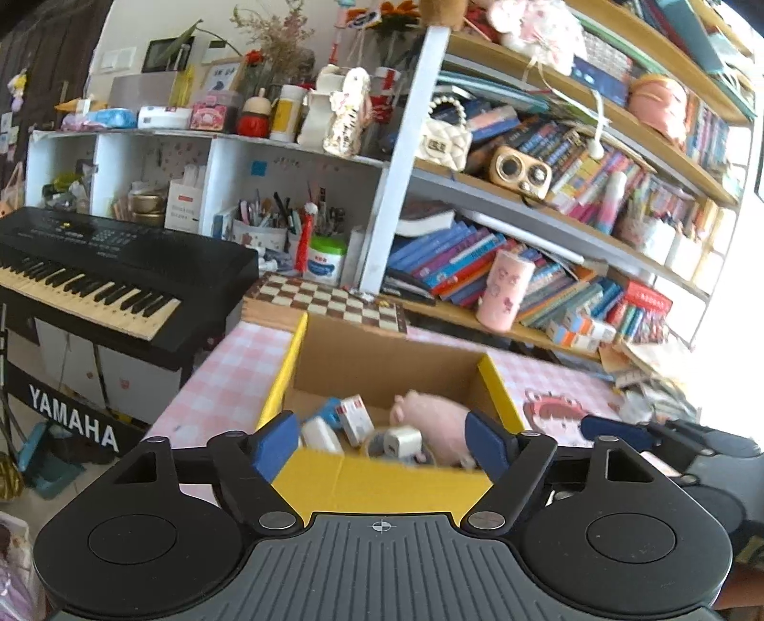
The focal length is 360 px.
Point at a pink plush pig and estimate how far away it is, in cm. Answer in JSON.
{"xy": [429, 418], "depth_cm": 38.3}
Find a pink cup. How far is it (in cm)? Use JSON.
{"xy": [505, 291], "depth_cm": 72.3}
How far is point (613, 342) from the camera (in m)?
0.802
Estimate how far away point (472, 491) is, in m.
0.257
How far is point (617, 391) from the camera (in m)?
0.738
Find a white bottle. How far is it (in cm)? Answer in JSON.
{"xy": [320, 432], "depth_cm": 36.1}
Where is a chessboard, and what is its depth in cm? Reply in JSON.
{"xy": [330, 298], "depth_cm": 65.1}
